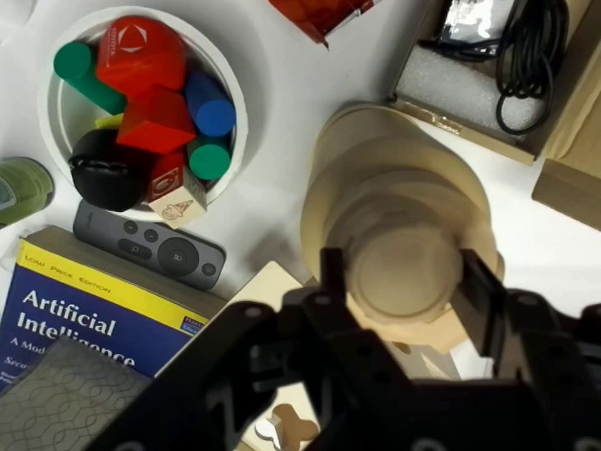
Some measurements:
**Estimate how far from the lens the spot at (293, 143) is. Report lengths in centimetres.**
40.5 centimetres

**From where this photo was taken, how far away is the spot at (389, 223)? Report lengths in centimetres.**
15.6 centimetres

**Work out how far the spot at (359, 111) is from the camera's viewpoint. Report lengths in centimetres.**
35.2 centimetres

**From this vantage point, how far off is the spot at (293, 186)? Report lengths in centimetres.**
41.8 centimetres

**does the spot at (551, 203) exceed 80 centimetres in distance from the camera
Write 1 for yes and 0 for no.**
0

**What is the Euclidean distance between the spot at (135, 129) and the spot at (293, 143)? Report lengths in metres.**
0.137 metres

